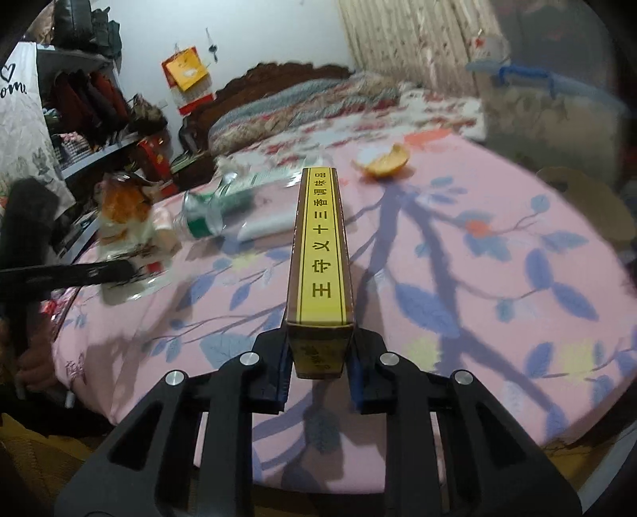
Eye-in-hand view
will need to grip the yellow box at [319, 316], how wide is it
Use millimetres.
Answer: 22 millimetres.
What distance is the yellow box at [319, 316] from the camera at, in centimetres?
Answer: 7.9 centimetres.
